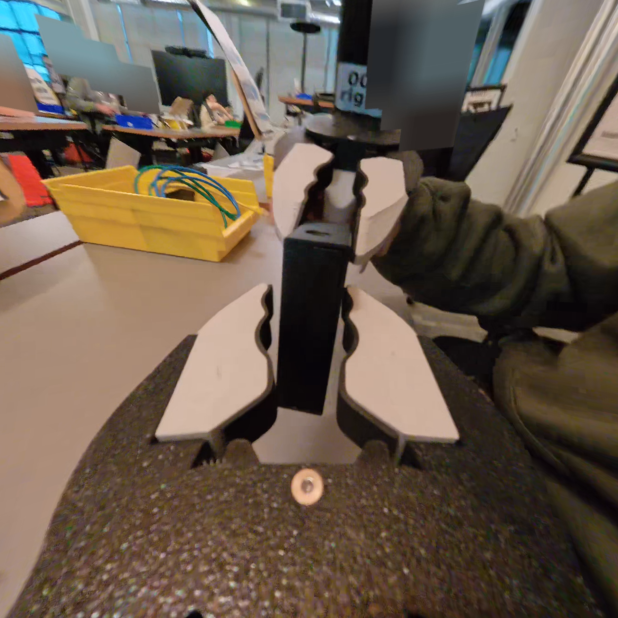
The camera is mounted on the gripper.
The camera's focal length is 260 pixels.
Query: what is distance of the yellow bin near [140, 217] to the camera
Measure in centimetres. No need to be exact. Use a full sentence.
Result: The estimated depth of the yellow bin near [140, 217] from the camera is 43 centimetres.
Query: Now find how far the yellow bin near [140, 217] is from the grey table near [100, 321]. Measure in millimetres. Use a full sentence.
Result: The estimated distance from the yellow bin near [140, 217] to the grey table near [100, 321] is 201 millimetres.
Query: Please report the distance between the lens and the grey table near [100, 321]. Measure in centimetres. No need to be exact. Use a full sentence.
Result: The distance from the camera to the grey table near [100, 321] is 31 centimetres.
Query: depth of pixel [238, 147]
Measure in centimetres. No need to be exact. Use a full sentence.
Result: From where the picture was taken, pixel [238, 147] is about 402 centimetres away.
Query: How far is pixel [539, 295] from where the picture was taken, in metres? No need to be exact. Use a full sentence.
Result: Pixel [539, 295] appears at a camera distance of 0.29 metres.
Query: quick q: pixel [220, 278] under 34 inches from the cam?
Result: Yes
